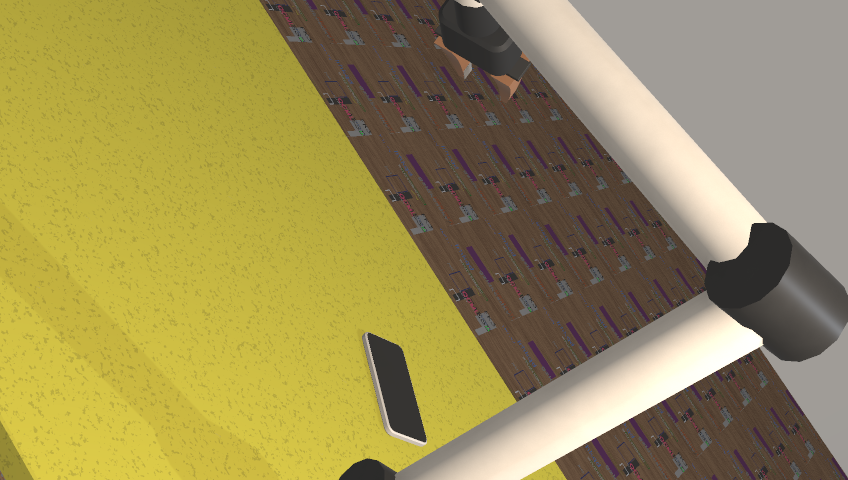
depth of the phone at (394, 390): 1.52 m
the point at (458, 293) z distance from camera: 3.76 m
camera range to the point at (413, 433): 1.50 m
the point at (215, 21) distance to camera: 1.72 m
depth at the point at (587, 427): 1.07 m
nearer to lens (the point at (397, 418) / the point at (498, 195)): the point at (397, 418)
the point at (506, 173) depth (from camera): 4.60 m
